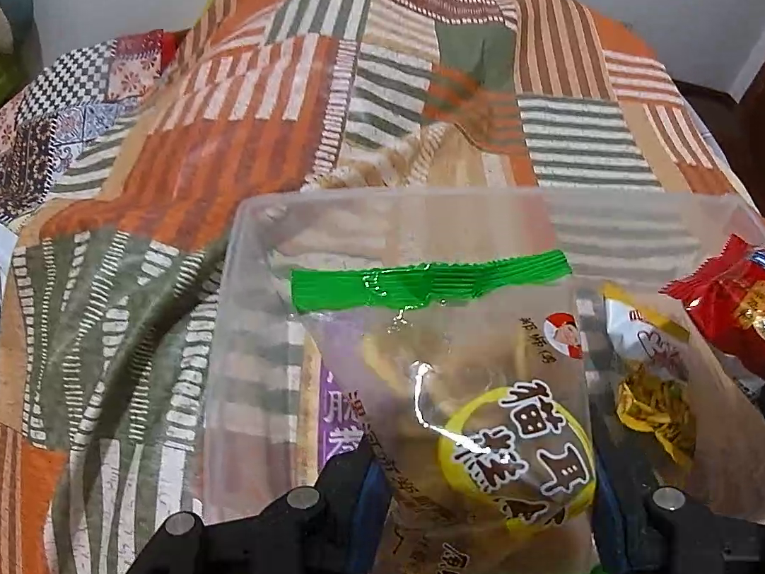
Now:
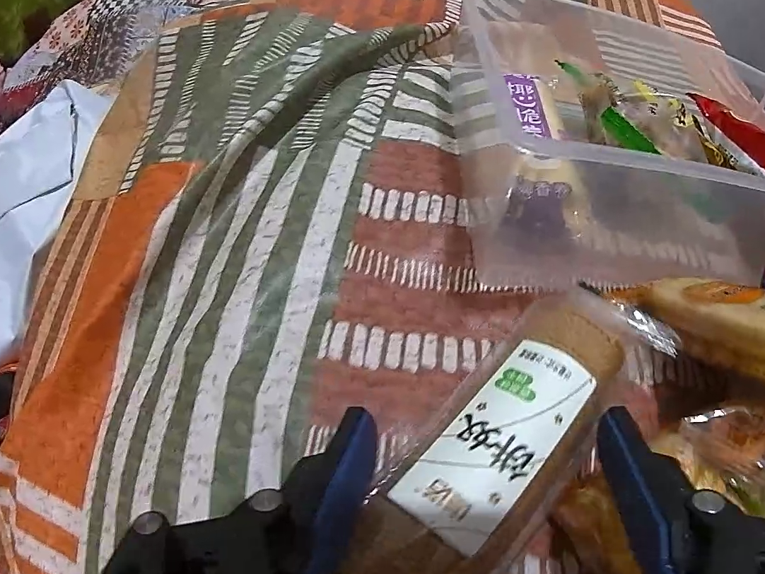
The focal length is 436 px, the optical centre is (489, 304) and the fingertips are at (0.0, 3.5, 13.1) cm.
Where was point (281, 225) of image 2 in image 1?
[134, 552]
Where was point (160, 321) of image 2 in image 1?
out of view
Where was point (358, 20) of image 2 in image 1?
[190, 213]
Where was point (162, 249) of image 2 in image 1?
[57, 552]
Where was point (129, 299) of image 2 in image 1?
out of view
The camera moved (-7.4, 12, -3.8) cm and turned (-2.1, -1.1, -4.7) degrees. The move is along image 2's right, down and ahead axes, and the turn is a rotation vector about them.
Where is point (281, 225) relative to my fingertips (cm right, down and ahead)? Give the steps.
Match in image 1: (134, 552)
Lens distortion: too large to triangulate
Estimated depth ≈ 16.1 cm
Right of the camera ≈ -8.5 cm
Down from the camera ≈ -3.2 cm
Offset = (right, down, depth) - fingertips = (-8.5, -3.2, 16.1) - (0.0, 3.5, 13.1) = (-8.5, -6.7, 3.0) cm
Is that point where the fingertips would close? no
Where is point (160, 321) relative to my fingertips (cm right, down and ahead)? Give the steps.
Match in image 1: out of view, so can't triangulate
Estimated depth ≈ 14.4 cm
Right of the camera ≈ -13.8 cm
Down from the camera ≈ 0.7 cm
Offset = (right, down, depth) - fingertips = (-13.8, 0.7, 14.4) - (0.0, 3.5, 13.1) = (-13.8, -2.8, 1.3) cm
Is that point where the fingertips would close? no
